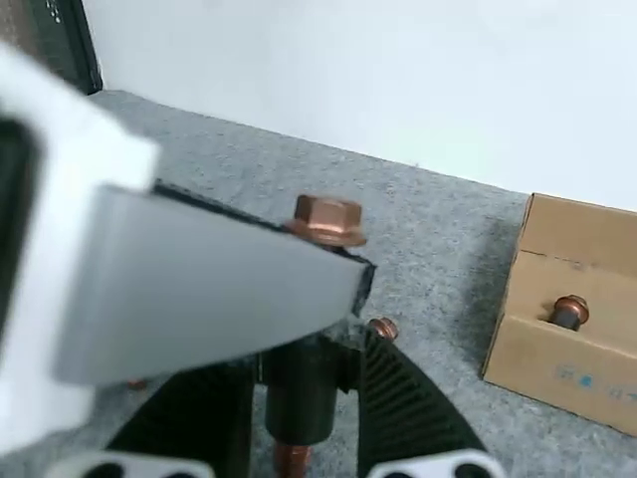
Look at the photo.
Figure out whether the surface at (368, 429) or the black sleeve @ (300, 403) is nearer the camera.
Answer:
the surface at (368, 429)
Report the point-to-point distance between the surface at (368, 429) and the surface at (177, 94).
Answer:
around 63.3 cm
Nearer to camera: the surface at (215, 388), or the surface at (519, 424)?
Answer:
the surface at (215, 388)
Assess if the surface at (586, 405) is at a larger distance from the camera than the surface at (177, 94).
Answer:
no
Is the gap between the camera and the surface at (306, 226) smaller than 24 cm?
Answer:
yes
